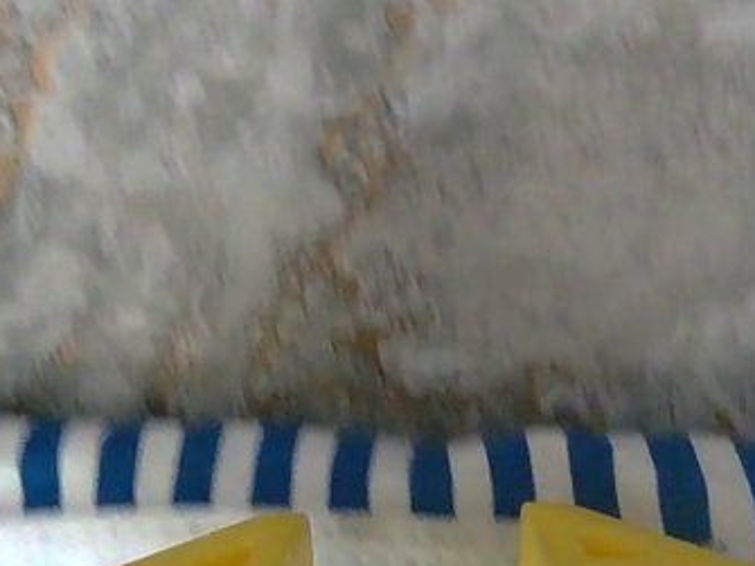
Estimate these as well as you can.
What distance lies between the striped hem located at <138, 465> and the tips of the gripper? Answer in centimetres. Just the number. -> 4
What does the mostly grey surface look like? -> Mottled, with brownish vein-like markings
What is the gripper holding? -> Nothing visible between its fingers
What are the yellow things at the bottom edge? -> The gripper's fingers
